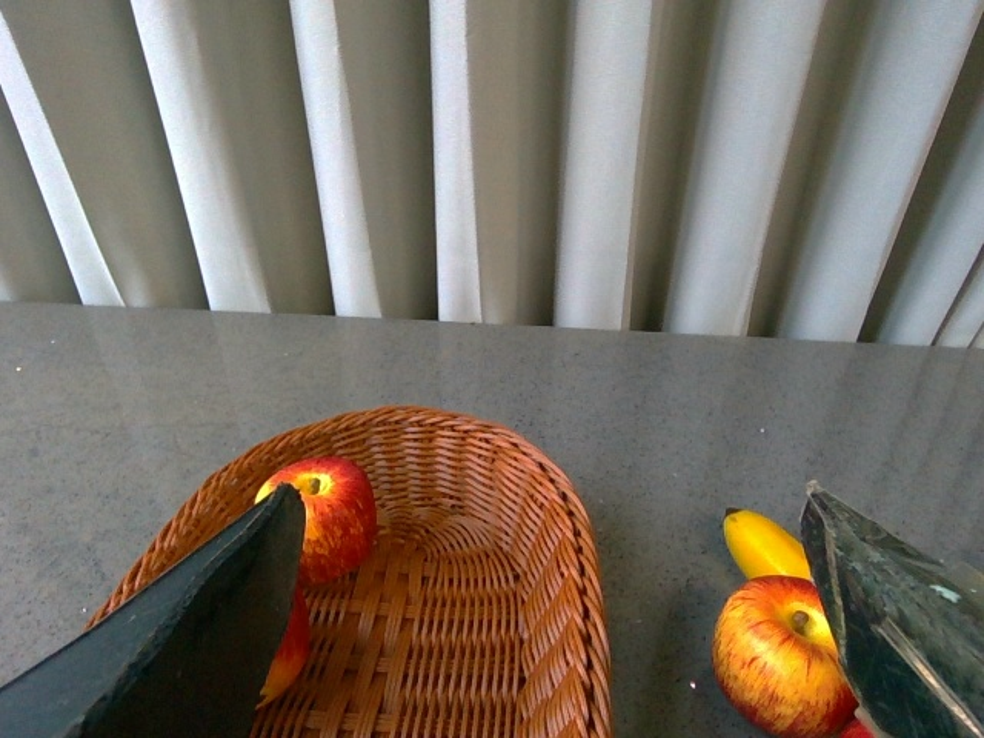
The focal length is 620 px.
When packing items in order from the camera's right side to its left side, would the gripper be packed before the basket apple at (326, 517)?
yes
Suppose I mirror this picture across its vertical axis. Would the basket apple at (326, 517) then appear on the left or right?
right
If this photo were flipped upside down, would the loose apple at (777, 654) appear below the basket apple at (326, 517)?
no
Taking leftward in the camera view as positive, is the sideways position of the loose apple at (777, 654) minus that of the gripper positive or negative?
negative
